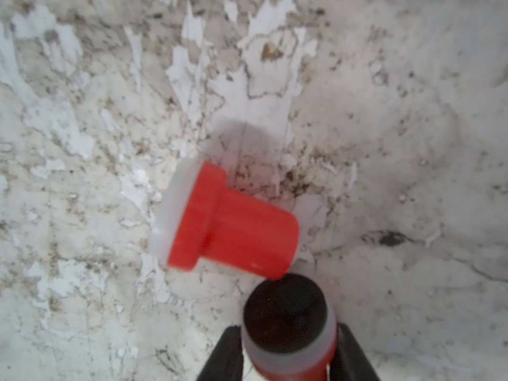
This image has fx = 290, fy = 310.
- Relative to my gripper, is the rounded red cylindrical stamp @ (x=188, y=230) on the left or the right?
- My answer: left.
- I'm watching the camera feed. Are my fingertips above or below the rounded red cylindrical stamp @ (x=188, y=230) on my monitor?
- The fingertips appear below the rounded red cylindrical stamp @ (x=188, y=230) in the photo.
